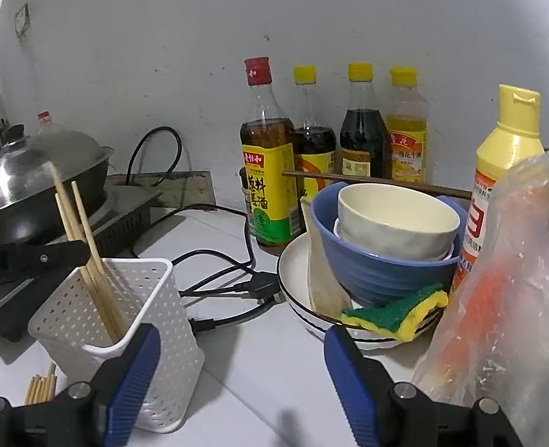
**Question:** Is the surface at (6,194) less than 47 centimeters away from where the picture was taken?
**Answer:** Yes

